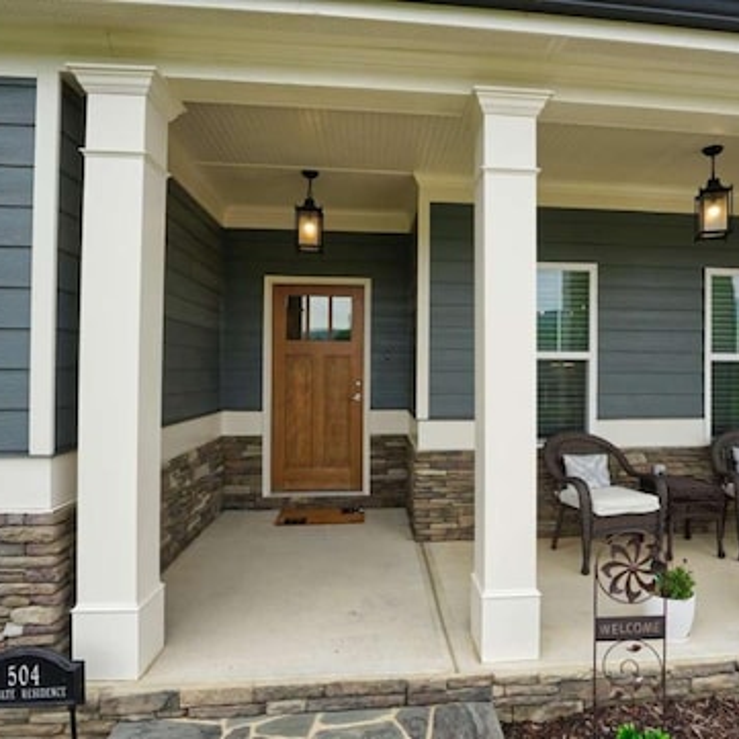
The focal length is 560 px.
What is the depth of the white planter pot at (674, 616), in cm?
256.6
